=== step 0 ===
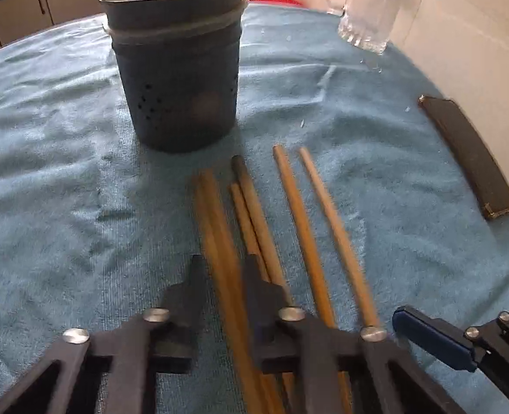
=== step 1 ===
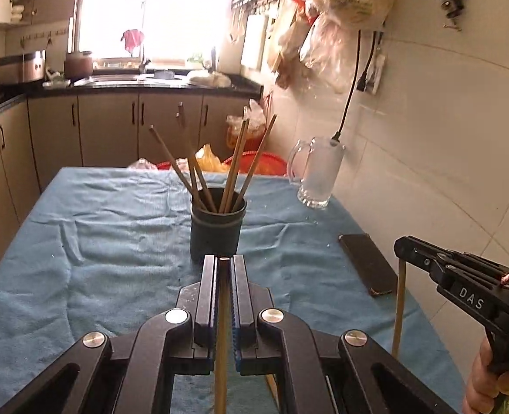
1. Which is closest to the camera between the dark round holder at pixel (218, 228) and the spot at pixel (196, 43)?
the dark round holder at pixel (218, 228)
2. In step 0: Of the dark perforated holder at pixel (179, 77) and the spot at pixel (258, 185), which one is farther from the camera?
the spot at pixel (258, 185)
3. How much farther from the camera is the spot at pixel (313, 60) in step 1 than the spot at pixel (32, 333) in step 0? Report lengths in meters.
0.629 m
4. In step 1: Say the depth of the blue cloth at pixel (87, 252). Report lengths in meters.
0.366 m
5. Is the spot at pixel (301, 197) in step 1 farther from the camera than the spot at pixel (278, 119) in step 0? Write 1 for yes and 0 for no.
1
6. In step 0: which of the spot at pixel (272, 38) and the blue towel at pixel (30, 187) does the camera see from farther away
the spot at pixel (272, 38)
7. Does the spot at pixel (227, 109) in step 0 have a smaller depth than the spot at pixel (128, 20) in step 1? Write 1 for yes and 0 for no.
1
